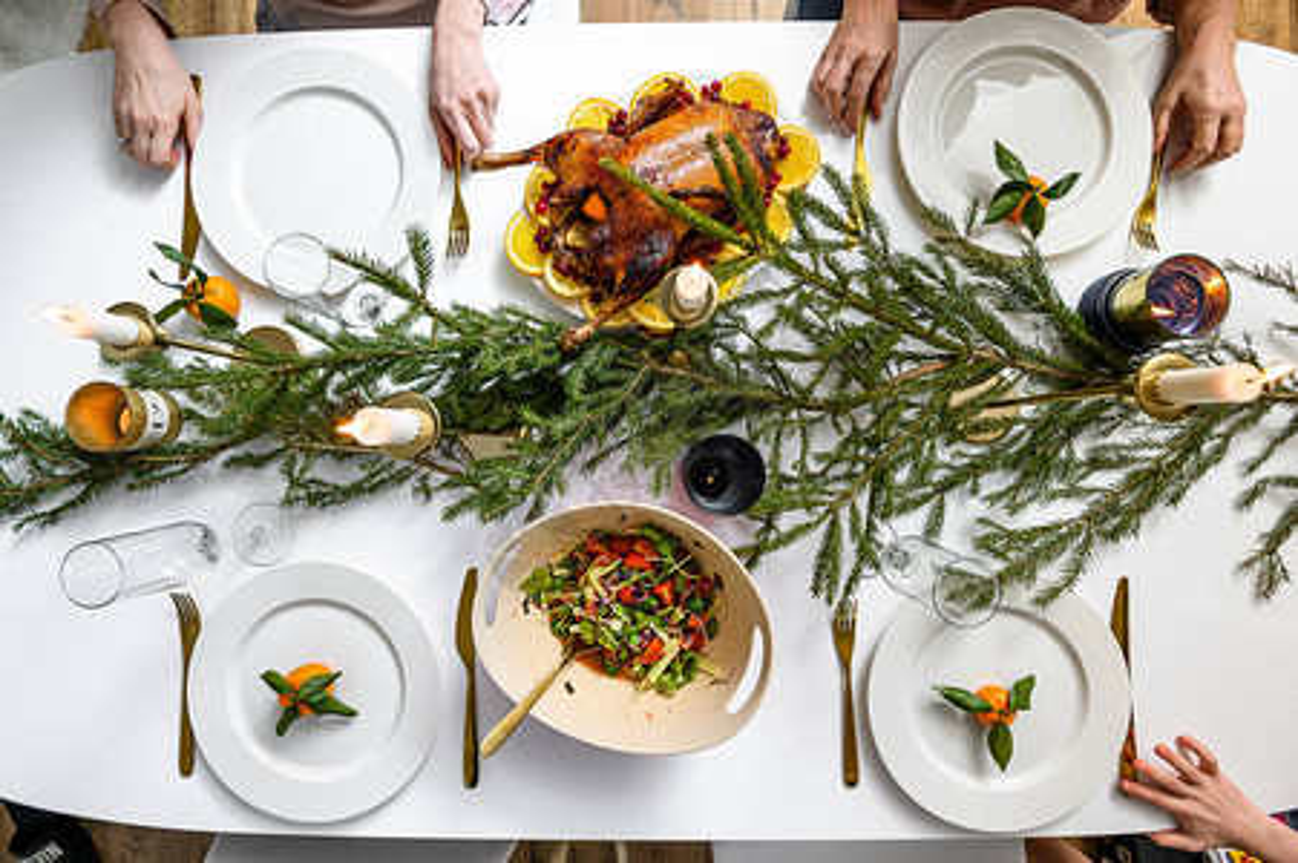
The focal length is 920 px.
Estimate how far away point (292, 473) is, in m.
0.99
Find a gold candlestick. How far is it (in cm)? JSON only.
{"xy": [1121, 389], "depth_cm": 78.7}
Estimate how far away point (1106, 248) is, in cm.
101.5
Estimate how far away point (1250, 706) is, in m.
0.99
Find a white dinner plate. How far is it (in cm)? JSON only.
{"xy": [364, 683], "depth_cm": 99.8}
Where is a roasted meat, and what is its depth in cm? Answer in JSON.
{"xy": [628, 214], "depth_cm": 90.5}
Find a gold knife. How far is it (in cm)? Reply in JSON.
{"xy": [473, 677], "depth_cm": 99.6}
